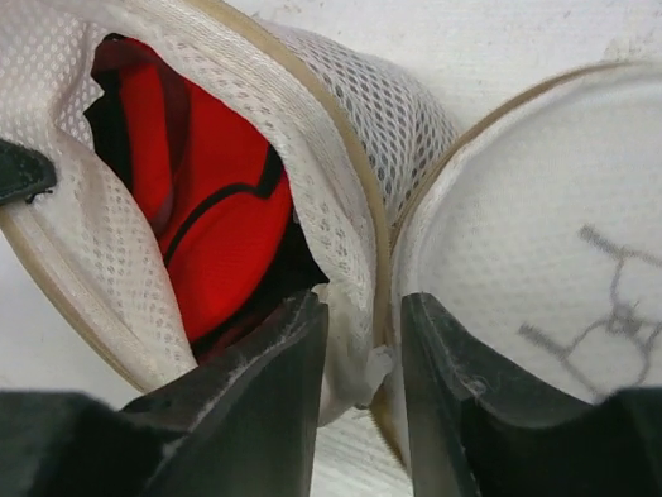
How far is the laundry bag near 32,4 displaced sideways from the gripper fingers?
Roughly 11.0 cm left for the laundry bag near 32,4.

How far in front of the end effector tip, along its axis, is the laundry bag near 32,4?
Still 9.3 cm.

